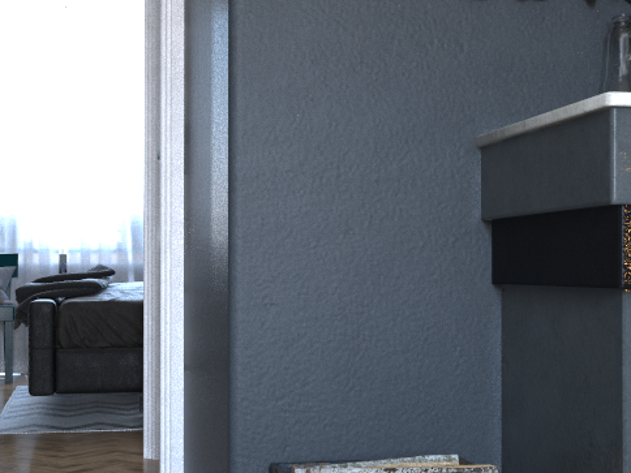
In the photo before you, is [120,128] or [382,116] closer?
[382,116]

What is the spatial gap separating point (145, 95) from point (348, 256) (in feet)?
7.18

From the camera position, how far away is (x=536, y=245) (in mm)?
2119

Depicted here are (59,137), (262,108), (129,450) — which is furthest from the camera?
(59,137)

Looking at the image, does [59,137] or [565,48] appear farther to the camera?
[59,137]

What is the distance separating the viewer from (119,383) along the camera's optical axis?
5.03m

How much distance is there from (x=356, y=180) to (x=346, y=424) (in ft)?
1.59

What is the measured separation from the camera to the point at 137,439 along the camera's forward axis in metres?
4.72

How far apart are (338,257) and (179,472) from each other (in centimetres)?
128

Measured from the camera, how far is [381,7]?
7.63 ft

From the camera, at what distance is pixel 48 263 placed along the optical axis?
303 inches

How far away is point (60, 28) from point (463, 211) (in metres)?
5.98

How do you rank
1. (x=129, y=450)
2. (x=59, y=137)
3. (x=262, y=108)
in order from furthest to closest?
(x=59, y=137) > (x=129, y=450) > (x=262, y=108)

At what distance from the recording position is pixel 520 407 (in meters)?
2.25

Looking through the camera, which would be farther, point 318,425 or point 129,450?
point 129,450

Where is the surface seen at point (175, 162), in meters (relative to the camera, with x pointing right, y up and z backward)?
(-0.40, 0.21, -3.34)

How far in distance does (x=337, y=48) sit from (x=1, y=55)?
5875mm

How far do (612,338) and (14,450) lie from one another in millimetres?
3149

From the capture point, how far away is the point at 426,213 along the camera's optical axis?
2.33 m

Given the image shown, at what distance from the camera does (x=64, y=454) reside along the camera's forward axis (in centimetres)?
436

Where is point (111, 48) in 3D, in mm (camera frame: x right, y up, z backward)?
(-1375, 1266, -7859)

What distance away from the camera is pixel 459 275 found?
234 centimetres

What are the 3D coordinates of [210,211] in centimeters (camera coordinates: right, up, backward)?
(-24, 6, -261)
